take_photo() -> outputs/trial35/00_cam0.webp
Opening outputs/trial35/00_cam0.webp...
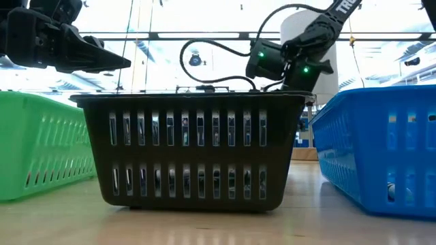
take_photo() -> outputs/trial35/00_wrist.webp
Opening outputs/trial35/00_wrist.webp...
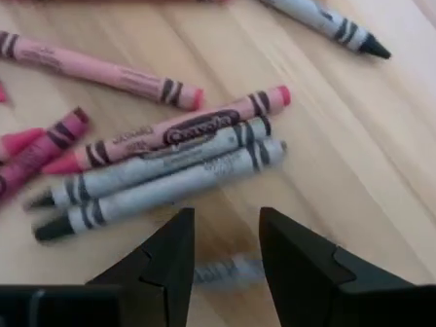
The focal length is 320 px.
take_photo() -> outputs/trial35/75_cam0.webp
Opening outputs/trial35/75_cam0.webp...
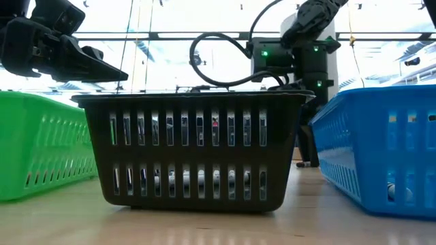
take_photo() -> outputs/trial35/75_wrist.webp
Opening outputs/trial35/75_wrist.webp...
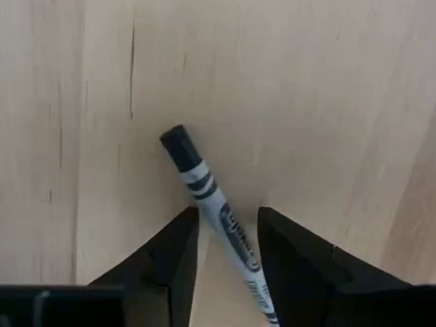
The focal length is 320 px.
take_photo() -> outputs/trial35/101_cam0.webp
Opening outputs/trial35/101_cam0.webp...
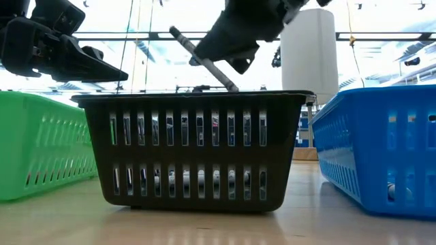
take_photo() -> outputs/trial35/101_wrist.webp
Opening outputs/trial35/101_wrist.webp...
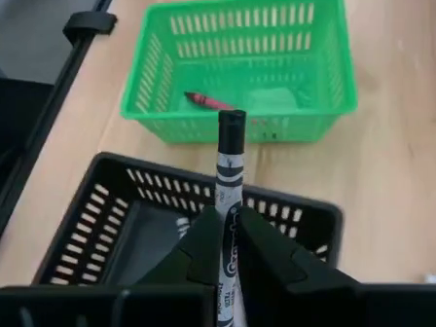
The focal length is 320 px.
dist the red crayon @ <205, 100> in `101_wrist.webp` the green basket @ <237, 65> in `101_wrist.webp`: 48 mm.
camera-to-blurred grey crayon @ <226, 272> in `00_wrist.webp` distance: 105 mm.
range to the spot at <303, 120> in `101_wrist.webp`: 203 mm.
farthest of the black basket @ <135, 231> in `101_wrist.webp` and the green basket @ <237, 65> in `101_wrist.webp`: The green basket.
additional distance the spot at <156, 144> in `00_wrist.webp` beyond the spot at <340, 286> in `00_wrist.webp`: 50 mm.
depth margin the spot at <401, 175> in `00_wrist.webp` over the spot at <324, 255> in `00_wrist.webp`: 53 mm.
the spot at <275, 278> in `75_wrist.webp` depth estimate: 90 mm.
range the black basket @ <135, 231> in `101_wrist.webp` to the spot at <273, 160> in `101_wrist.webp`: 116 mm.
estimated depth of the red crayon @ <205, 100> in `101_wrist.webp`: 268 mm.
